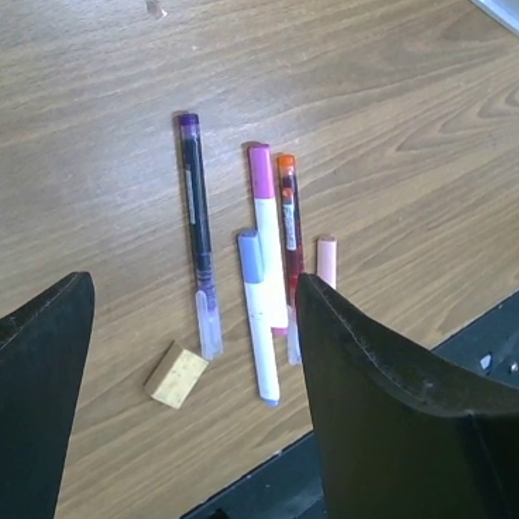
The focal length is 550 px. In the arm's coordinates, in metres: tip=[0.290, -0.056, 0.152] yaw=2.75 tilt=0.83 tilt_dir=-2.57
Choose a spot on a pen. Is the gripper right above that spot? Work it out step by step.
Pen: pixel (287, 162)
Going straight down, the gripper lands at: (50, 202)
Gap right in the picture ~ 0.138 m
Gap up in the picture ~ 0.009 m
Picture right, in the arm's axes = (cos(yaw), sin(yaw)) = (cos(2.75), sin(2.75)) = (-0.924, 0.382)
Picture up, in the arm's axes = (-sin(yaw), cos(yaw)) = (-0.382, -0.924)
Move = gap right * picture right + gap up * picture up = 0.138 * (-0.924, 0.382) + 0.009 * (-0.382, -0.924) = (-0.131, 0.044) m
Target = tip + move = (0.290, -0.056) + (-0.131, 0.044) = (0.159, -0.012) m
Length of the move = sqrt((-0.131)**2 + 0.044**2) = 0.138 m
Lined up (within 0.02 m)? 0.138 >= 0.02, so no
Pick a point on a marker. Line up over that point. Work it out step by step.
Marker: pixel (248, 240)
Going straight down, the gripper lands at: (50, 202)
Gap right in the picture ~ 0.110 m
Gap up in the picture ~ -0.034 m
Picture right, in the arm's axes = (cos(yaw), sin(yaw)) = (cos(2.75), sin(2.75)) = (-0.924, 0.382)
Picture up, in the arm's axes = (-sin(yaw), cos(yaw)) = (-0.382, -0.924)
Move = gap right * picture right + gap up * picture up = 0.110 * (-0.924, 0.382) + (-0.034) * (-0.382, -0.924) = (-0.089, 0.073) m
Target = tip + move = (0.290, -0.056) + (-0.089, 0.073) = (0.201, 0.017) m
Length of the move = sqrt((-0.089)**2 + 0.073**2) = 0.115 m
Lined up before moving (within 0.02 m)? 0.115 >= 0.02, so no
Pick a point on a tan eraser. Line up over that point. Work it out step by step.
Tan eraser: pixel (179, 370)
Going straight down, the gripper lands at: (50, 202)
Gap right in the picture ~ 0.063 m
Gap up in the picture ~ -0.103 m
Picture right, in the arm's axes = (cos(yaw), sin(yaw)) = (cos(2.75), sin(2.75)) = (-0.924, 0.382)
Picture up, in the arm's axes = (-sin(yaw), cos(yaw)) = (-0.382, -0.924)
Move = gap right * picture right + gap up * picture up = 0.063 * (-0.924, 0.382) + (-0.103) * (-0.382, -0.924) = (-0.019, 0.119) m
Target = tip + move = (0.290, -0.056) + (-0.019, 0.119) = (0.271, 0.063) m
Length of the move = sqrt((-0.019)**2 + 0.119**2) = 0.121 m
Lined up before moving (within 0.02 m)? 0.121 >= 0.02, so no
